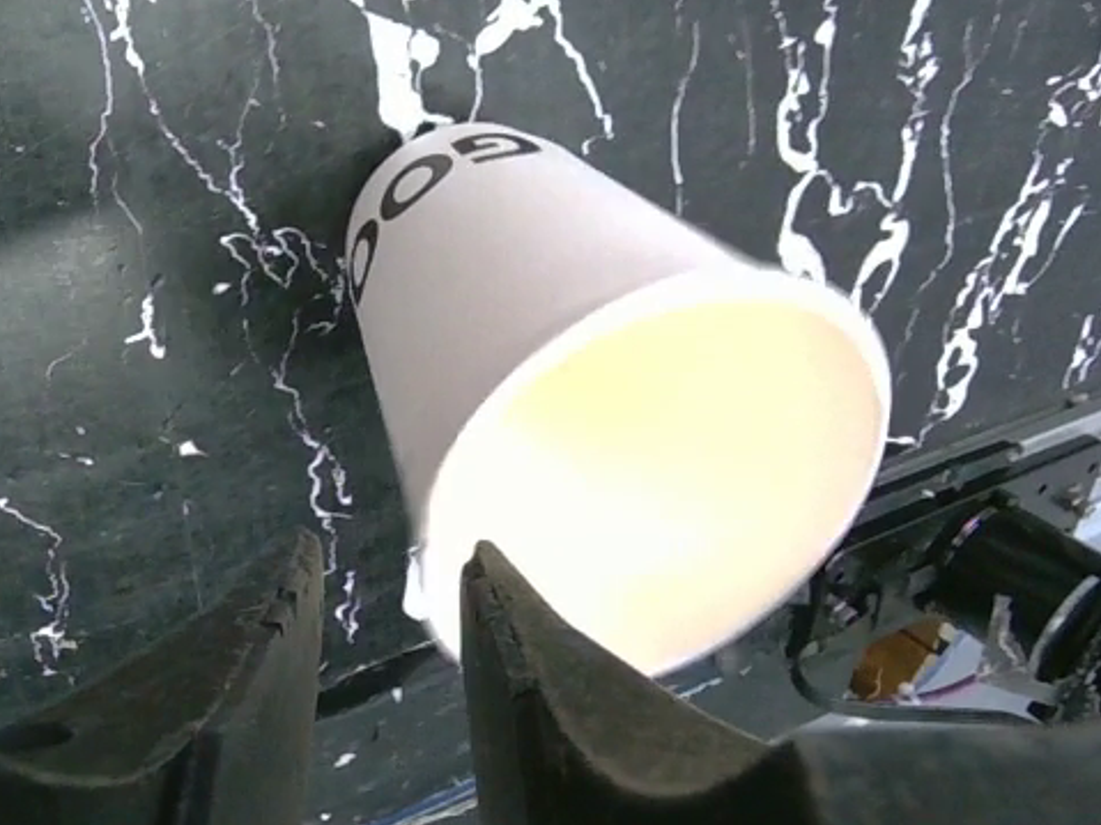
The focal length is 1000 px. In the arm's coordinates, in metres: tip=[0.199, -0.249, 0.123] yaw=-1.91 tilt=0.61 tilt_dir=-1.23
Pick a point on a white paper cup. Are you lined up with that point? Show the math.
White paper cup: at (633, 382)
Going straight down, the gripper lands at: (167, 312)
Gap right in the picture ≈ 0.079 m
Gap up in the picture ≈ -0.006 m
Picture right, in the arm's axes = (cos(yaw), sin(yaw)) = (cos(-1.91), sin(-1.91)) = (-0.333, -0.943)
Picture up, in the arm's axes = (-sin(yaw), cos(yaw)) = (0.943, -0.333)
Move = gap right × picture right + gap up × picture up = 0.079 × (-0.333, -0.943) + (-0.006) × (0.943, -0.333) = (-0.032, -0.072) m
Target = tip + move = (0.199, -0.249) + (-0.032, -0.072) = (0.167, -0.321) m
Length of the move = √((-0.032)² + (-0.072)²) = 0.079 m
Lined up (within 0.02 m)? 0.079 ≥ 0.02, so no
